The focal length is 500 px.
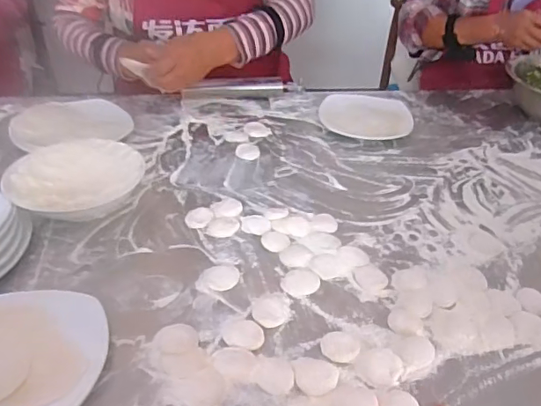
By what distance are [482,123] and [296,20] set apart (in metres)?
0.413

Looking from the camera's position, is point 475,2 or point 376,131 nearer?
point 376,131

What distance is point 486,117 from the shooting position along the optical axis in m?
1.001

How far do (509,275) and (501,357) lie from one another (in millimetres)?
139

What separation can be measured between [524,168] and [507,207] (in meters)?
0.135

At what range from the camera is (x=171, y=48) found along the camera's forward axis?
0.827 metres

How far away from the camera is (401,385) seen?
0.496 metres

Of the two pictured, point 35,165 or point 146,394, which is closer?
point 146,394

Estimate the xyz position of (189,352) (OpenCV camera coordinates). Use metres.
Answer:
(-0.083, 0.156, 0.527)

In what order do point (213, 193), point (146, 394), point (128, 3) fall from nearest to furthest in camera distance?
1. point (146, 394)
2. point (213, 193)
3. point (128, 3)

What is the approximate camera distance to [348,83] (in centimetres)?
219.8

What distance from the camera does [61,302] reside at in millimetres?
574

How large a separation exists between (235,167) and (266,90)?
281 millimetres

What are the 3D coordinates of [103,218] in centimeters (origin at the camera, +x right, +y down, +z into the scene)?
(-22.3, 2.3, 71.5)

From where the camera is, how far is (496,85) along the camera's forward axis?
1147 millimetres

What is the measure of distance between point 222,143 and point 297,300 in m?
0.383

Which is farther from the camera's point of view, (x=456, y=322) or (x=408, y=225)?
(x=408, y=225)

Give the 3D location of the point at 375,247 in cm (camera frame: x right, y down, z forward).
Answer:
(14.3, 6.1, 67.1)

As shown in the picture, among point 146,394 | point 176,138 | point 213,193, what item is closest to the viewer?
point 146,394

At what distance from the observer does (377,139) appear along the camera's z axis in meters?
0.907

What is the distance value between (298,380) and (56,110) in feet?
2.323

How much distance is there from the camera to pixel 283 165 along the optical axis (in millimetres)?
831

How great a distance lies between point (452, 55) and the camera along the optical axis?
121.8 centimetres
